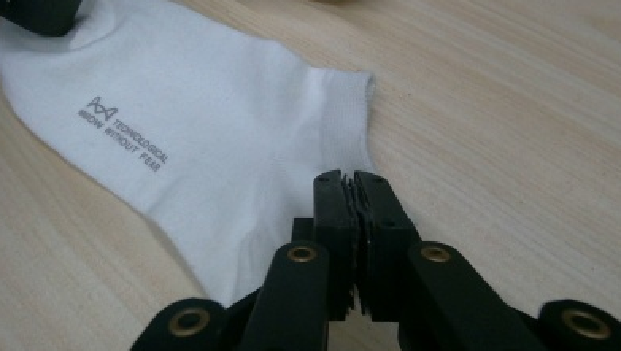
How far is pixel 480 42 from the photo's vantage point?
0.472 feet

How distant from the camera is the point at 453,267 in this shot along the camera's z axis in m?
0.065

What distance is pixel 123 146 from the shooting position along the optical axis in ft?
0.434

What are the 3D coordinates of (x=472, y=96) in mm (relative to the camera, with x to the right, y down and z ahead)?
(63, -31, 133)

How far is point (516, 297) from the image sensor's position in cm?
10.2

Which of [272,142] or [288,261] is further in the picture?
[272,142]

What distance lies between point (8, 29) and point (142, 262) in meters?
0.134

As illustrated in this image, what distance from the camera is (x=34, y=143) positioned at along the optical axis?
13.7cm

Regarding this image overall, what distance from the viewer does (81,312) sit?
0.357 feet

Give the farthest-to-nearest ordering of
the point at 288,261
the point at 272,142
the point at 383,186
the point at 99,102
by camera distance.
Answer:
the point at 99,102 > the point at 272,142 > the point at 383,186 > the point at 288,261

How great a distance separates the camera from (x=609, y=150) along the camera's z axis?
0.120 metres

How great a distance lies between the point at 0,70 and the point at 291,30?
0.416ft

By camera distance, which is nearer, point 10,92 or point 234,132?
point 234,132

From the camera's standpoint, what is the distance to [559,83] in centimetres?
13.3

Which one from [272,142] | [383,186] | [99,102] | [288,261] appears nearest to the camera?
[288,261]

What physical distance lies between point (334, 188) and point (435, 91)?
0.235ft

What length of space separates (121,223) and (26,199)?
3.9 cm

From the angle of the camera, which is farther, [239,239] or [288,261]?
[239,239]

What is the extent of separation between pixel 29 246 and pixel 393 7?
0.171 m

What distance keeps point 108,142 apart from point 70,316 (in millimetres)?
62

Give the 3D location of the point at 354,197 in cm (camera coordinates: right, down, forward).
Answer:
(1.2, 0.6, 9.3)

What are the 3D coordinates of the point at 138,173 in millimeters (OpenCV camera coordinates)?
(-62, -1, 125)

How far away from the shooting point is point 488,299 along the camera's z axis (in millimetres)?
56
